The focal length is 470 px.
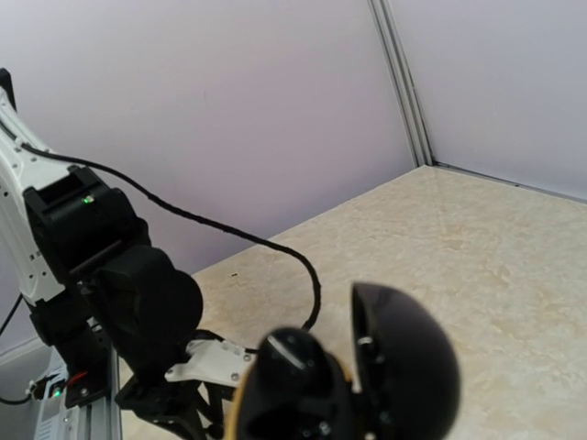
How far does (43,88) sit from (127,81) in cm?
15.1

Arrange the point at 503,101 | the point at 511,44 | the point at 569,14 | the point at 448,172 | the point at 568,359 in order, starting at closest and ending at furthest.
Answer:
the point at 568,359 < the point at 569,14 < the point at 511,44 < the point at 503,101 < the point at 448,172

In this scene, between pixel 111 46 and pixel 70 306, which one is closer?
pixel 70 306

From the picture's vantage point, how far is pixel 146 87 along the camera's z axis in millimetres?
820

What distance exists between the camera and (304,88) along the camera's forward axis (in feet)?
3.041

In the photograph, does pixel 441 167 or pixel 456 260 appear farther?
pixel 441 167

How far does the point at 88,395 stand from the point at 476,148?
2.628ft

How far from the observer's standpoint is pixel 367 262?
0.698m

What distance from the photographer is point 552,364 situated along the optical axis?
0.394 meters

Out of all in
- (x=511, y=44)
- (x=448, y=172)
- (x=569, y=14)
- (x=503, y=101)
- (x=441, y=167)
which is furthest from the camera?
(x=441, y=167)

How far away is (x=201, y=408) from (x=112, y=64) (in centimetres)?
62.8

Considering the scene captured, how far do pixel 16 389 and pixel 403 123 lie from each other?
0.932 metres

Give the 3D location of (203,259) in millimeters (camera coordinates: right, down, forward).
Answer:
(-174, 80, 938)

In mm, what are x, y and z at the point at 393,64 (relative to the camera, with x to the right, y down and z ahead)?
(227, -336, 968)

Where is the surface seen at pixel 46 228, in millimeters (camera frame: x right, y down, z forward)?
(-183, 6, 330)

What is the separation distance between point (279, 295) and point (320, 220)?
10.04 inches

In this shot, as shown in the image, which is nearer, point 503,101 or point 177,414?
point 177,414

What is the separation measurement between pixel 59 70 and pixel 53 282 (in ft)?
1.315

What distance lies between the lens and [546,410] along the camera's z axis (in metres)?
0.353

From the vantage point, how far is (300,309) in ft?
2.106

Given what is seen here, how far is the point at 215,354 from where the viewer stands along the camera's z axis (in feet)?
1.312

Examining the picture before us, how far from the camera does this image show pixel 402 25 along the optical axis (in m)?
0.917

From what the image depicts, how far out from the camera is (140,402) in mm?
393
